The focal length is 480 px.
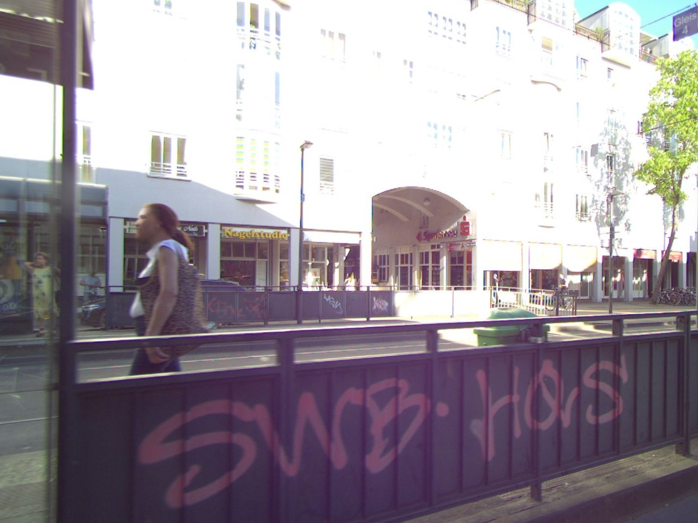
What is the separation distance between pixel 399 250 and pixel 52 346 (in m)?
25.4

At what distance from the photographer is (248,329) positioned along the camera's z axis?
33.4 ft

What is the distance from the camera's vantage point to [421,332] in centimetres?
1166

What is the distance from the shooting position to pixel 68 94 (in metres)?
1.66

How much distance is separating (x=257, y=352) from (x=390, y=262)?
2436 cm

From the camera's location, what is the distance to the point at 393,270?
33034 millimetres

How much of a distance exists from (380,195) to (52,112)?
2876cm

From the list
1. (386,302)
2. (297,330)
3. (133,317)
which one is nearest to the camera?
(133,317)

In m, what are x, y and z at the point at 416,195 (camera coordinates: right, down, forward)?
(3.94, -3.72, 28.01)

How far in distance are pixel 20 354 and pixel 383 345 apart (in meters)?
6.30

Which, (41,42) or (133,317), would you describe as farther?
(133,317)

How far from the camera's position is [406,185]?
2775 cm

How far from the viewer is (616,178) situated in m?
30.6

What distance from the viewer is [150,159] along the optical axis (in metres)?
18.2

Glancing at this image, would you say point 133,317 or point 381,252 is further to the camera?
point 381,252

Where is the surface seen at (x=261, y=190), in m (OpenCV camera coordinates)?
(-3.46, -2.71, 19.75)

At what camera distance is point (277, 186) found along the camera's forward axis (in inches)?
806

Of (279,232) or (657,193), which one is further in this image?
(657,193)

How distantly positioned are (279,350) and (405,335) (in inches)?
132

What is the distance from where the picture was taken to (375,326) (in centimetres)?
1142

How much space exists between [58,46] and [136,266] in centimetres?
136

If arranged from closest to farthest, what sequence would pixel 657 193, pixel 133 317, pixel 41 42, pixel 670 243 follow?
pixel 41 42, pixel 133 317, pixel 657 193, pixel 670 243

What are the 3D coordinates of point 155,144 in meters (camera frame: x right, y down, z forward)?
(-8.46, -4.94, 22.24)
